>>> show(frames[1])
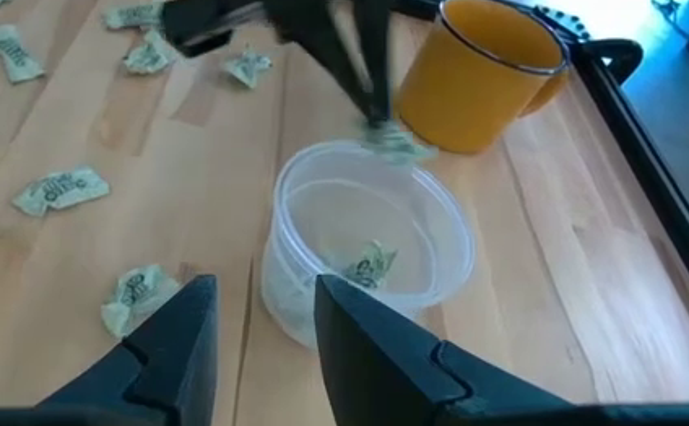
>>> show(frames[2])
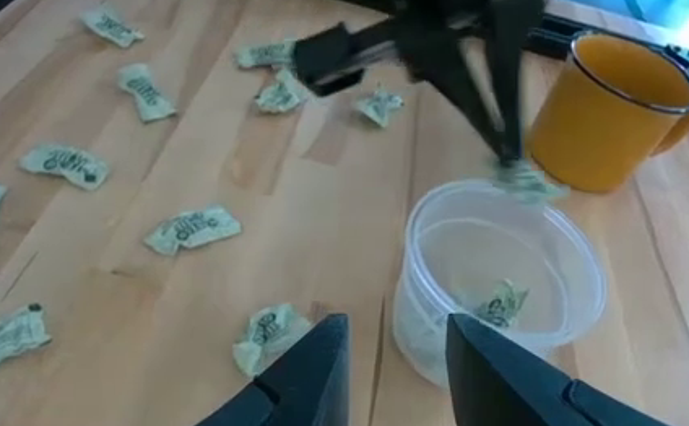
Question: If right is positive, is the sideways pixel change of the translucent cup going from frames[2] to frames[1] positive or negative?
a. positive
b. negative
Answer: b.

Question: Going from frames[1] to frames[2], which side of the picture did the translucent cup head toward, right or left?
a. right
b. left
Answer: a.

